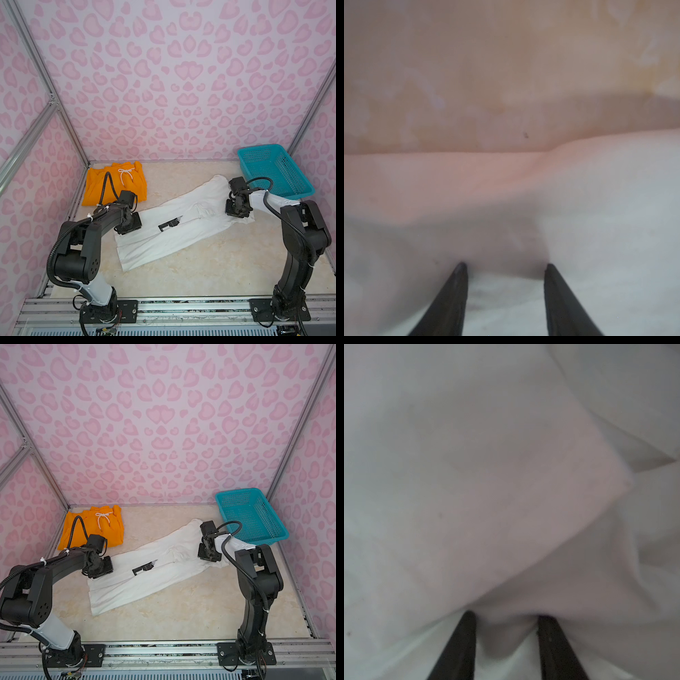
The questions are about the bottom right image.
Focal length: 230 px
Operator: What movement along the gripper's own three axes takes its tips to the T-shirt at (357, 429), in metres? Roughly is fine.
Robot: 0.05 meters to the left, 0.07 meters up and 0.02 meters forward.
